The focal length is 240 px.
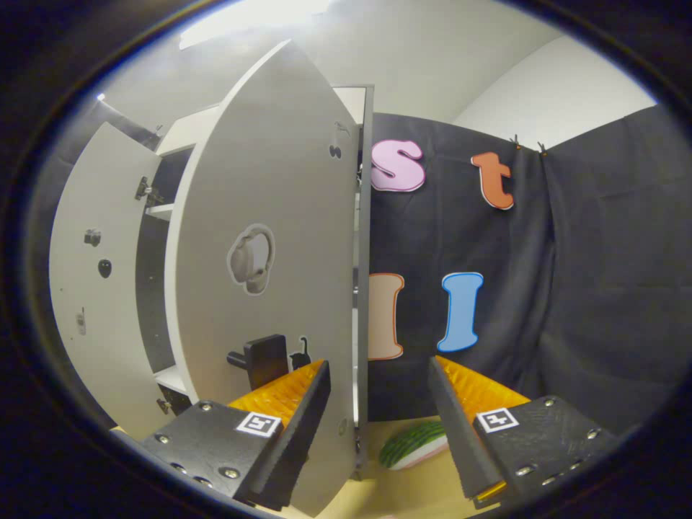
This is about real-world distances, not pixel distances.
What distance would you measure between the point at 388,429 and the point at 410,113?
8.767ft

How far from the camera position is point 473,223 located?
699 millimetres

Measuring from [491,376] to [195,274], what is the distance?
39.21 inches

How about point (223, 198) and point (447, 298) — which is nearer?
point (223, 198)

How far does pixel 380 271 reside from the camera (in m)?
0.69

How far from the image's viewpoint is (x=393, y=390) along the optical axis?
67.7cm

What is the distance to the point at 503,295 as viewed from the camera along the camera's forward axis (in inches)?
27.18

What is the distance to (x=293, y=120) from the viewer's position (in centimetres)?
16.4

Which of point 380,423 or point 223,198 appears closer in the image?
point 223,198

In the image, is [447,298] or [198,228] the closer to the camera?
[198,228]

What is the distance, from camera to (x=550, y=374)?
0.54 meters

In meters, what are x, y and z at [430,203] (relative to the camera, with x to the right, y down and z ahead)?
(0.273, -0.210, 0.699)

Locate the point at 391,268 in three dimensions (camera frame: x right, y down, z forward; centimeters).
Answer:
(13.6, 3.1, 68.8)

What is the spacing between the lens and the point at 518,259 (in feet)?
2.27

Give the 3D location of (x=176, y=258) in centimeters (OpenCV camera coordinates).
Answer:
(-7.6, -0.1, 8.3)

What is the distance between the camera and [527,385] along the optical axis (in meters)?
0.63

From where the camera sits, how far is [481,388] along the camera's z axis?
0.08 metres

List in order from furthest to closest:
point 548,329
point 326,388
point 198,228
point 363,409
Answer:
point 548,329, point 363,409, point 326,388, point 198,228

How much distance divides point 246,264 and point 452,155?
85.6cm

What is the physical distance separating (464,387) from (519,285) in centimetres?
83.4

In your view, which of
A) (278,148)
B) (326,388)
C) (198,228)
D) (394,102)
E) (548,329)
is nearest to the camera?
(198,228)

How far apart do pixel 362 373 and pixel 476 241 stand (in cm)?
63.1

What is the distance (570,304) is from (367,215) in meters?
0.88
